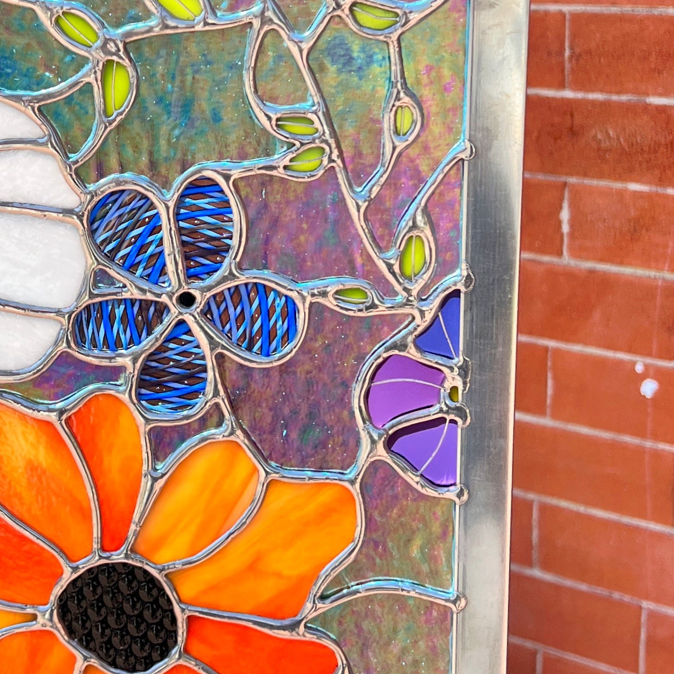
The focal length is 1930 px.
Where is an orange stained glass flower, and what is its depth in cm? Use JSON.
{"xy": [106, 608], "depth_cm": 63.8}
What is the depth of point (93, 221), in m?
0.607
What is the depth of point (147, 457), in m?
0.620
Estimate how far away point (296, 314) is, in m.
0.610
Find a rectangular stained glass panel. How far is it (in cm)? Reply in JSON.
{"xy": [118, 199], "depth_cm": 60.6}
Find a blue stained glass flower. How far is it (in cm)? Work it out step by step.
Location: (176, 295)
Endpoints: (138, 186), (208, 394)
Size in the image = √((208 - 138)² + (394 - 186)²) = 219 px
Real size ≈ 7.0 cm
Depth = focal length · real size / size in the image = 1930 · 7.0 / 219 = 61.7 cm
